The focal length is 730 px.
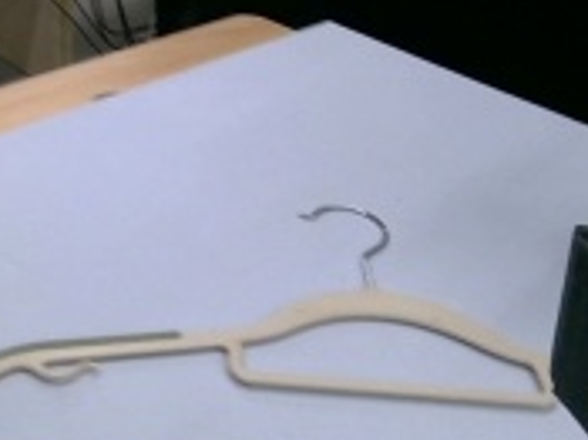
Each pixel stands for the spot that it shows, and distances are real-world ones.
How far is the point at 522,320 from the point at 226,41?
16.19 inches

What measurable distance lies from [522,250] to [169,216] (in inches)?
8.28

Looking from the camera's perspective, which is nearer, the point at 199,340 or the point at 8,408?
the point at 8,408

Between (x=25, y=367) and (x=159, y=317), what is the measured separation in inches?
2.82

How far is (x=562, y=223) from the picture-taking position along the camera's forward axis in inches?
19.25

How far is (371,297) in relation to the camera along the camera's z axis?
395 mm

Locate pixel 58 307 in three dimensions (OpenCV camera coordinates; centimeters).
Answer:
(-11.7, 4.4, 35.0)

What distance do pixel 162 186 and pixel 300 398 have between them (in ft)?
0.583

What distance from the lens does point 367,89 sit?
61.2 centimetres

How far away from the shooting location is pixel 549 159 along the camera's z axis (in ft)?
1.828

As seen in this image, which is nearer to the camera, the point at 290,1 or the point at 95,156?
the point at 95,156

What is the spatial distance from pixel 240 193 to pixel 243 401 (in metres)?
0.168

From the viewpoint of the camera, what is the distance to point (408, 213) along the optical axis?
1.548 ft

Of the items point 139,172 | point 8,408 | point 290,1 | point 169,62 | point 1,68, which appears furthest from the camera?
point 1,68

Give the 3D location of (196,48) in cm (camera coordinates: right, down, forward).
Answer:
(-9.2, -16.0, 67.4)

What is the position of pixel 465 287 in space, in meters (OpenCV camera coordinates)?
(0.092, 0.037, 0.420)

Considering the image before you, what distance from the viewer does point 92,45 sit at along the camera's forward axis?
1.842 metres

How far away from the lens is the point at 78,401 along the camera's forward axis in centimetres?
30.8

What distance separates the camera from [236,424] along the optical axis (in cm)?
31.3

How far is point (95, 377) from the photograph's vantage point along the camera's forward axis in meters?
0.320

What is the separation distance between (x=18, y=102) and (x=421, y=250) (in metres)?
0.327

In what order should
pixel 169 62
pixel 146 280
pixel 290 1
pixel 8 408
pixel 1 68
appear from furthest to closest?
pixel 1 68 > pixel 290 1 > pixel 169 62 > pixel 146 280 > pixel 8 408

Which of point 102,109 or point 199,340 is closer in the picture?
point 199,340
